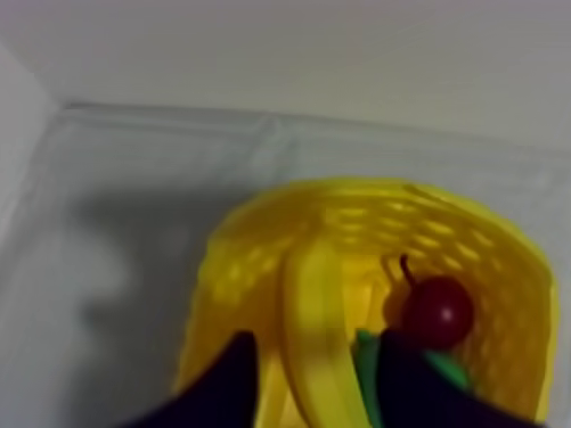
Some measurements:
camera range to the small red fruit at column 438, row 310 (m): 0.28
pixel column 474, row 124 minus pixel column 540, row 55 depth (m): 0.09
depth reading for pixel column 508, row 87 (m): 0.30
